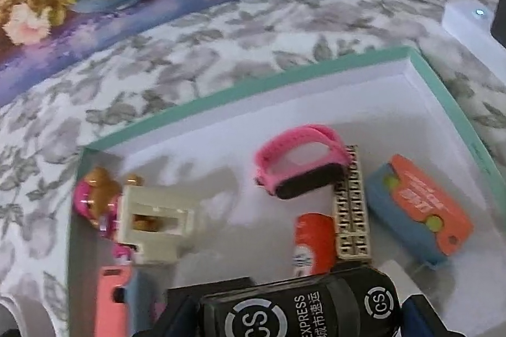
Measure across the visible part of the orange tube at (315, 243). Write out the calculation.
Actual span ~ 2.3 cm
Edge pixels: (295, 245), (335, 242)
Span in the image = sqrt((335 - 295)**2 + (245 - 242)**2) = 40 px
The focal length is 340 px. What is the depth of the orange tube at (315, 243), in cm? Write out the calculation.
Depth = focal length * actual span / span in the image = 340 * 2.3 / 40 = 19.5 cm
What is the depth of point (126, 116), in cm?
29.7
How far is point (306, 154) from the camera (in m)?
0.244
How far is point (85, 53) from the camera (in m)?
0.378
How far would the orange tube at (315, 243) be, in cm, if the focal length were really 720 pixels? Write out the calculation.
Depth = focal length * actual span / span in the image = 720 * 2.3 / 40 = 41.4 cm
